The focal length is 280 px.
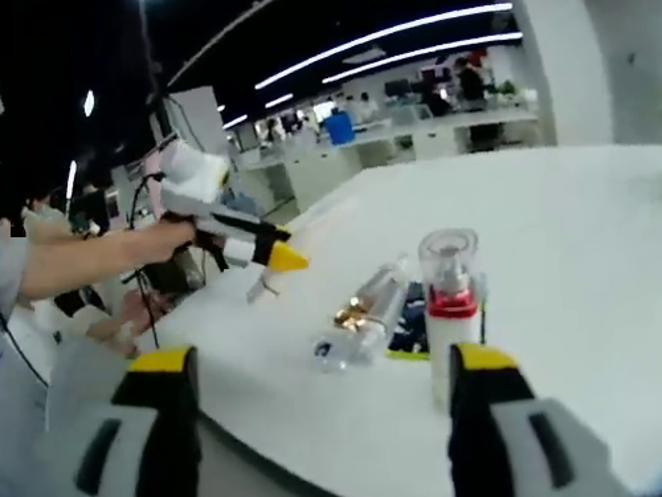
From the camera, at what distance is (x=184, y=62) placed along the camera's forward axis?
2.95 meters

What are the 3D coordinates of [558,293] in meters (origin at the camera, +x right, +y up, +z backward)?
(0.293, -0.066, -0.267)

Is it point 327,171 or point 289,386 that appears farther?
point 327,171

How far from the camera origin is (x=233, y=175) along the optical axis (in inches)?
142.95

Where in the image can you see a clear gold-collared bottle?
(360, 310)

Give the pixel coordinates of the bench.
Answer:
(595, 227)

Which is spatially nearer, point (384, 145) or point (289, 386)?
point (289, 386)

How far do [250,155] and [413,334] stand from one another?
3.81 m

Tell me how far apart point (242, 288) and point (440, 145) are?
7.020 ft

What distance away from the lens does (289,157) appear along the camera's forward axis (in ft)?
9.99

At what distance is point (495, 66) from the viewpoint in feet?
12.14

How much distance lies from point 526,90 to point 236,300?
17.098 ft

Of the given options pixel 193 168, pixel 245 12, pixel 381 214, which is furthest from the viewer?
pixel 245 12

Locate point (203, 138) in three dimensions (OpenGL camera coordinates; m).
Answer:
(-2.149, 1.814, -4.044)

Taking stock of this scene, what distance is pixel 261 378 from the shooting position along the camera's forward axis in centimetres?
32.3

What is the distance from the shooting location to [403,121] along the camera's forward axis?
10.429 ft

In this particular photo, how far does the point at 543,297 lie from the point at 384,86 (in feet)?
18.38

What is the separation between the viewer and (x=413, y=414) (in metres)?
0.22

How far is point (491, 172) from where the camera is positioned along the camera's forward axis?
28.71 inches
